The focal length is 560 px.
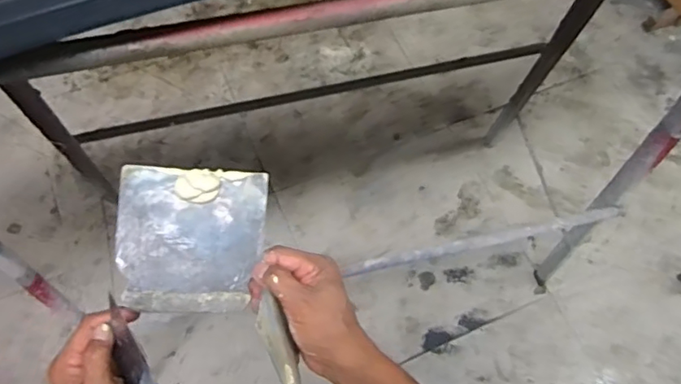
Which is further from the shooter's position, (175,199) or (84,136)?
(84,136)

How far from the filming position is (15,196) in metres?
1.62

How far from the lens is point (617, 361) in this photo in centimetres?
146.7

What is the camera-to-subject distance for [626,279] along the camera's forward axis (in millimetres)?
1515

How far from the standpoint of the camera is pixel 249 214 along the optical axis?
0.47 metres

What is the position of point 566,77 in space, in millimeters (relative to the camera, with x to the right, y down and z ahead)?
(747, -377, 1836)

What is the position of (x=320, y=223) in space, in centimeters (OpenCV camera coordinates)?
(-5.7, 9.0, 159.7)

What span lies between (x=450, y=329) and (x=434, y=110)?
707 mm

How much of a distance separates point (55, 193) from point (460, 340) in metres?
1.24

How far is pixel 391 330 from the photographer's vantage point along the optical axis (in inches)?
61.07

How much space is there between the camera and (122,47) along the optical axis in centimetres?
51.2

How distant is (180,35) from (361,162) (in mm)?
1263

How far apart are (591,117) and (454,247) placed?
97.8cm

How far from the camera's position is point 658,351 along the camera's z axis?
1.46 m

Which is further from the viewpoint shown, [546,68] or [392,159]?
[392,159]

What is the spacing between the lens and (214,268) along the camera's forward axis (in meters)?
0.46

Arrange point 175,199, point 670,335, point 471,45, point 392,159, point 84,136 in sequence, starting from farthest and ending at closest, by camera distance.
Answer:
point 471,45 > point 392,159 > point 670,335 > point 84,136 > point 175,199

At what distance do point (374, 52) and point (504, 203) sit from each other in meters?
0.68

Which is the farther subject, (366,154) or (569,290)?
(366,154)

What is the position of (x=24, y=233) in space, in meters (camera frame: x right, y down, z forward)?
(-0.911, 0.121, 1.604)

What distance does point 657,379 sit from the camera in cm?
144.1

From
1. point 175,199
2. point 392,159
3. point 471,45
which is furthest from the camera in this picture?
point 471,45

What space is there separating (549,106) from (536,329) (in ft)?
2.46
